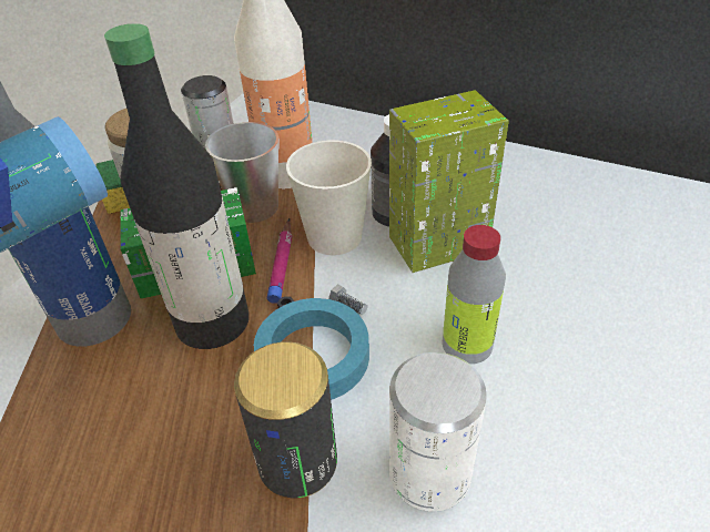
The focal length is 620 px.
Q1. please estimate depth for the bottle at (176,202)
(Unit: cm) Answer in JSON.
A1. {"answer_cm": 48.5}

Q2. The cup at (249,172) and the bottle at (176,202): distance, in cm? Answer in JSON.
A2. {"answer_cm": 20.9}

Q3. I'm trying to tell which is farther from the camera, the cup at (249,172) or the point at (79,499). Answer in JSON.
A3. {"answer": "cup at (249,172)"}

Q4. Next, the distance between the point at (267,205) and the point at (473,188). (Unit: cm) Answer in JSON.
A4. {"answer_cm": 25.1}

Q5. Could you check if the point at (267,205) is closer to the camera than 30 cm? Answer in JSON.
A5. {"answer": false}

Q6. Tell me the distance between the camera and the point at (308,208). (Unit: cm) Answer in JSON.
A6. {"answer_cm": 65.0}

